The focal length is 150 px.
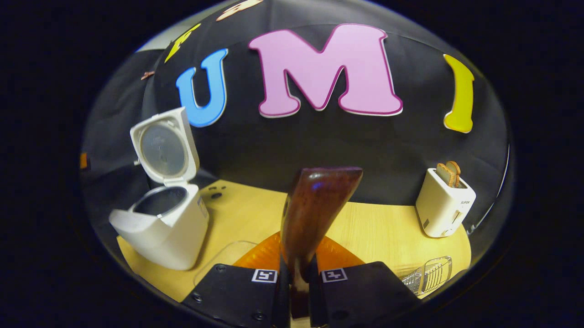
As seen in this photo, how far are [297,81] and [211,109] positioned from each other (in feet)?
0.967

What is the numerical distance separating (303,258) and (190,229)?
0.318 meters

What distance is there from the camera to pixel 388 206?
1.376 feet

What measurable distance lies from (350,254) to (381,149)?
0.344 m

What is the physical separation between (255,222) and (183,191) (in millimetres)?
243

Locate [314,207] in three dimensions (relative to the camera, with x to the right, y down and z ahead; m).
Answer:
(0.010, 0.019, 0.061)

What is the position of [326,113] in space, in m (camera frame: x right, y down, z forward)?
(0.080, -0.147, 0.314)

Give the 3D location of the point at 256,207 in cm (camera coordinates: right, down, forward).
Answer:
(-13.0, 16.0, 49.3)

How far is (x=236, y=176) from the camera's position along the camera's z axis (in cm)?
60.6

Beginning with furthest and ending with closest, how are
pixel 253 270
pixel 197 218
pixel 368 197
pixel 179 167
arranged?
pixel 368 197 → pixel 179 167 → pixel 197 218 → pixel 253 270

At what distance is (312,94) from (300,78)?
2.05 inches

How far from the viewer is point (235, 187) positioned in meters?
0.649

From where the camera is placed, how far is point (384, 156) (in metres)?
0.344

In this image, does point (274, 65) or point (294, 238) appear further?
point (274, 65)

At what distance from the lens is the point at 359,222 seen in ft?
1.239

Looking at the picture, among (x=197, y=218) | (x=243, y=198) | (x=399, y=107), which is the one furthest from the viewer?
(x=243, y=198)

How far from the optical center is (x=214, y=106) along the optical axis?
1.236 feet

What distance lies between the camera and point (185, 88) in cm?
35.2

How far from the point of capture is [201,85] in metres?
0.341

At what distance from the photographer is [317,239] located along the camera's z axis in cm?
6.7

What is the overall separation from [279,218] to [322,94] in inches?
16.15

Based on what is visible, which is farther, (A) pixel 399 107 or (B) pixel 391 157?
(B) pixel 391 157

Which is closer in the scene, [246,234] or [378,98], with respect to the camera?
[378,98]
